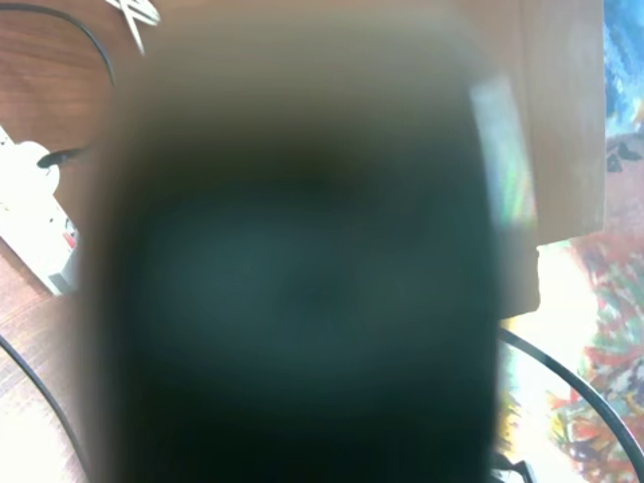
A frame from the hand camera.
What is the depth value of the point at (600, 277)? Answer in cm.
243.0 cm.
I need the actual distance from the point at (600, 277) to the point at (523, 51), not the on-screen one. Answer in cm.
213.9 cm.
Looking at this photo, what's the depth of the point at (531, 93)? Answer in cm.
78.3 cm.
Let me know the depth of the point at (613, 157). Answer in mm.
2215 mm.
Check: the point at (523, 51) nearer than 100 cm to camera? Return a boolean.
True
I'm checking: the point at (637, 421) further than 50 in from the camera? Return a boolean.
True
